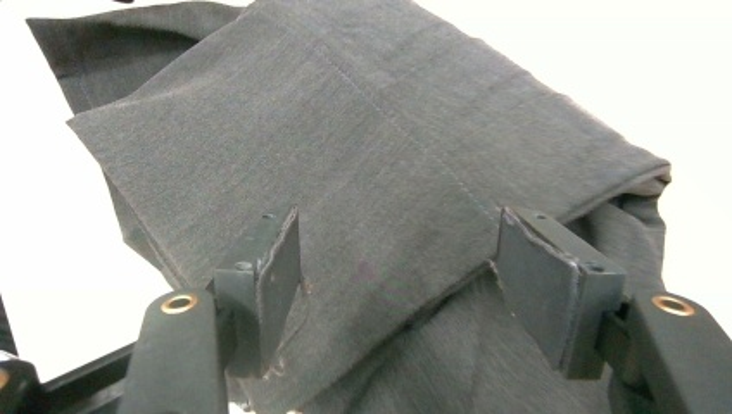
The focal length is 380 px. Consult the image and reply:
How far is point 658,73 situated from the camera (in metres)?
0.23

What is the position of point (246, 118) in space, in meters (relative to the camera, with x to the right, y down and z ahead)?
(-0.059, -0.044, 0.187)

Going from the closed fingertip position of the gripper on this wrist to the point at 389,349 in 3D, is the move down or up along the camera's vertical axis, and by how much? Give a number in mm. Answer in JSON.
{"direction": "down", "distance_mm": 40}

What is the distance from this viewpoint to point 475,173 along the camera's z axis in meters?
0.14

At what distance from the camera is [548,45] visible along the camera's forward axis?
248 mm

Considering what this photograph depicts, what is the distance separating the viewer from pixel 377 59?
181mm

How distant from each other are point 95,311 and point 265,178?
106mm

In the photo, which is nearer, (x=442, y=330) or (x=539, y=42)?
(x=442, y=330)

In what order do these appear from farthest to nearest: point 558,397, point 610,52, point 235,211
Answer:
point 610,52
point 235,211
point 558,397

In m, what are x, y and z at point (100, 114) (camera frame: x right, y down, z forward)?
(-0.142, -0.049, 0.200)

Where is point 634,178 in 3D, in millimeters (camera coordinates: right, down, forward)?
(91, -9, 126)

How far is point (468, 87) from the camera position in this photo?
0.16 m

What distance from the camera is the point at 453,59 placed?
6.74 inches

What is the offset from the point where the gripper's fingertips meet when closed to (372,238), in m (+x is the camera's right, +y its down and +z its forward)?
(-0.006, 0.006, 0.031)

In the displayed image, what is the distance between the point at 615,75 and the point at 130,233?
0.973 ft

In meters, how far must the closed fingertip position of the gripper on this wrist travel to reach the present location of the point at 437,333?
0.04

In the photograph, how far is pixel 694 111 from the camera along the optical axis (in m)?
0.21

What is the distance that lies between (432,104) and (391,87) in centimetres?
2.2

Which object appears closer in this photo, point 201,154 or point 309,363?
point 309,363

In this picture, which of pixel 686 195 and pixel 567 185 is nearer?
pixel 567 185

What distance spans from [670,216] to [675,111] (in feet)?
0.24

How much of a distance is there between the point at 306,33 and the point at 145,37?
3.92 inches

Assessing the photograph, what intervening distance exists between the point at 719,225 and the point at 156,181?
0.886ft

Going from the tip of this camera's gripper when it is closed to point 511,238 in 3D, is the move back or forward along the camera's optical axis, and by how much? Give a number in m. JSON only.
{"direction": "back", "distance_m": 0.028}

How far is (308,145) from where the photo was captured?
174mm

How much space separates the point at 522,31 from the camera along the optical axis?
256mm

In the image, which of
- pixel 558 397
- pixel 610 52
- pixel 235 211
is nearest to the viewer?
pixel 558 397
